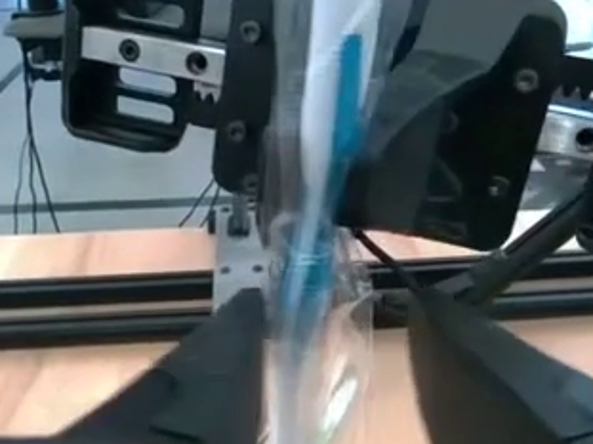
distance from camera to the blue toothbrush: 101 millimeters
true distance the spot at pixel [500, 222] to the spot at pixel [147, 212]: 2307 millimeters
